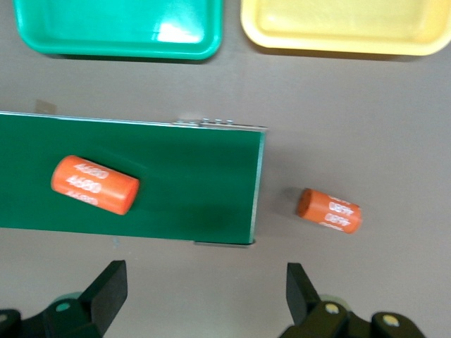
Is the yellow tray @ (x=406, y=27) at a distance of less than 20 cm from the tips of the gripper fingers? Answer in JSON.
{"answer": false}
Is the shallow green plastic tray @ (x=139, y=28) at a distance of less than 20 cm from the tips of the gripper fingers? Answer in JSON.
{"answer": false}
